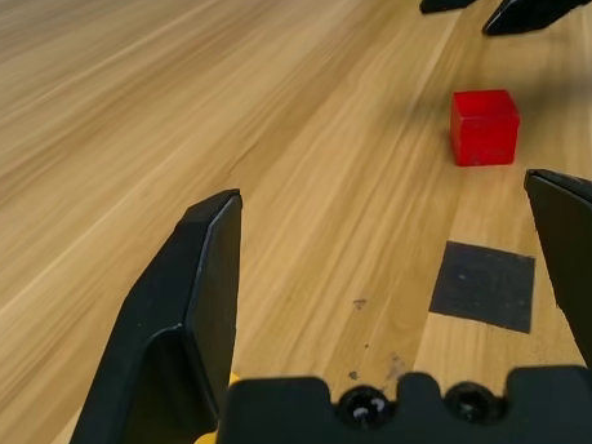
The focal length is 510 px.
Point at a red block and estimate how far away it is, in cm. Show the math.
Location: (484, 115)
Opposite edges: (484, 90), (484, 164)
Size in the image = 164 - 90 = 74 px
Physical size ~ 5.5 cm
Distance = focal length * physical size / size in the image = 510 * 5.5 / 74 = 37.9 cm
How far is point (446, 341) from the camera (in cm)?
24.5
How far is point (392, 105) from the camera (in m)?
0.444
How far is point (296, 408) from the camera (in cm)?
6.0
